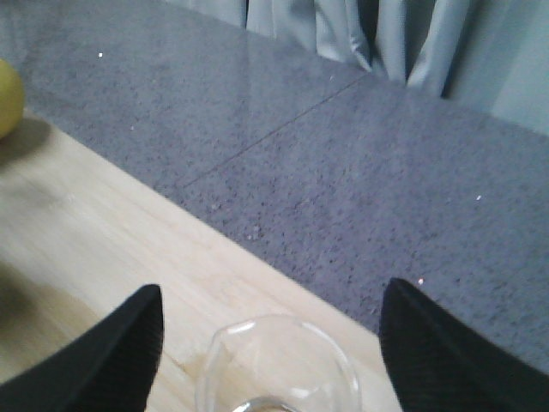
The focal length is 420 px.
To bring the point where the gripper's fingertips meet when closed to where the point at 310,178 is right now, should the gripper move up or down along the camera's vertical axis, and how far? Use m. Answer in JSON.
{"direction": "up", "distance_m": 0.047}

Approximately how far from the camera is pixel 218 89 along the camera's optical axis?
445 millimetres

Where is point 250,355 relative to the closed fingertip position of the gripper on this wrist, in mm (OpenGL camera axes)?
(-13, -42, -79)

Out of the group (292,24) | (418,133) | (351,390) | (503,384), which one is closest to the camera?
(503,384)

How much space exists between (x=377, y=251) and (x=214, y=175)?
137mm

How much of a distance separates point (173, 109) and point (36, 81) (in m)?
0.15

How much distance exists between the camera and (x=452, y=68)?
1.517ft

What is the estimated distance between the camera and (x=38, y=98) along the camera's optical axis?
0.40 meters

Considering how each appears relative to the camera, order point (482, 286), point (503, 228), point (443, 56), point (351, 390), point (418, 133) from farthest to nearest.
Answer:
1. point (443, 56)
2. point (418, 133)
3. point (503, 228)
4. point (482, 286)
5. point (351, 390)

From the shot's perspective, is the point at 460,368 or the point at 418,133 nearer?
the point at 460,368

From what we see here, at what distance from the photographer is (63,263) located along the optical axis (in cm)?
23.1

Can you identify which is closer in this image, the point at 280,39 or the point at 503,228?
the point at 503,228

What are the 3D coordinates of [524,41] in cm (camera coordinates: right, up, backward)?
(24.3, 15.3, -41.8)

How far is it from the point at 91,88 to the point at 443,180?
347mm

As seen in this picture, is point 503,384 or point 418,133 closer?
point 503,384

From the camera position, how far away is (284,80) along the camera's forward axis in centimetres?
47.4

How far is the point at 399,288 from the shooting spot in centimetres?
10.6

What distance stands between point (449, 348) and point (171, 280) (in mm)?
173

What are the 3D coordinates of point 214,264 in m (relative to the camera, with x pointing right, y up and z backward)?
(-0.036, -0.038, -0.236)

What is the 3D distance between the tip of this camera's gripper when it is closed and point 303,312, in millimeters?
103

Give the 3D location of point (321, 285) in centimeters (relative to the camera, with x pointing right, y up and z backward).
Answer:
(2.6, -5.3, -25.3)

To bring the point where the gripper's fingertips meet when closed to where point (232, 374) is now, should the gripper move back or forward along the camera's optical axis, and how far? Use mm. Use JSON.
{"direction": "forward", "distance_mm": 72}

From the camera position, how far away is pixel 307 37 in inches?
21.39

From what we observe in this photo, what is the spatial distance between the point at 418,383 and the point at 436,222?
0.23m

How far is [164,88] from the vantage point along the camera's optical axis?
1.438ft

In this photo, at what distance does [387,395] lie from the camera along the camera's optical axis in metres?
0.19

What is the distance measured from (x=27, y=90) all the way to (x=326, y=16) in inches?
13.23
